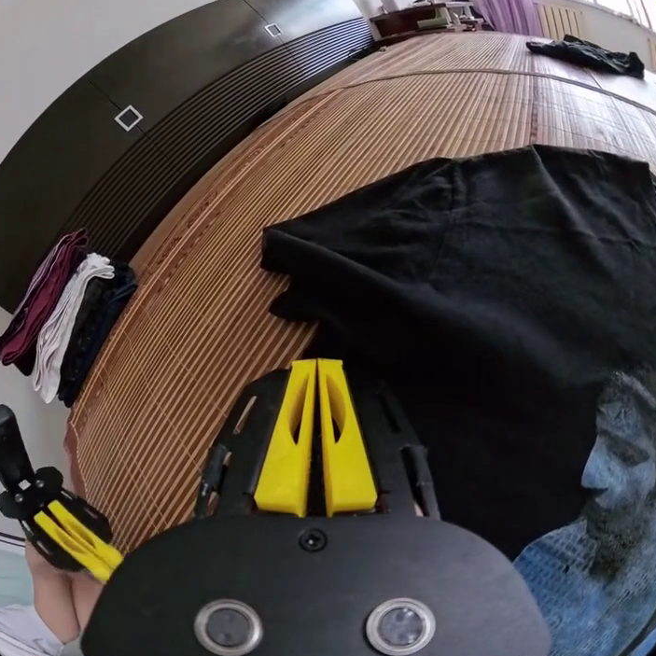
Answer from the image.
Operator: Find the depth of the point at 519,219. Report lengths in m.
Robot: Maybe 0.21m.
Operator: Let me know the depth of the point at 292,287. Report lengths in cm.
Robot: Close to 29cm.
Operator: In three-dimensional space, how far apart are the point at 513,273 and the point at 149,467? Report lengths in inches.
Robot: Roughly 18in in a straight line.
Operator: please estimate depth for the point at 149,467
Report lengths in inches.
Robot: Somewhere near 11in.
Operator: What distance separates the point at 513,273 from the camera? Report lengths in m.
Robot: Somewhere near 0.19m.
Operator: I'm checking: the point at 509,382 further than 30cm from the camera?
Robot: No
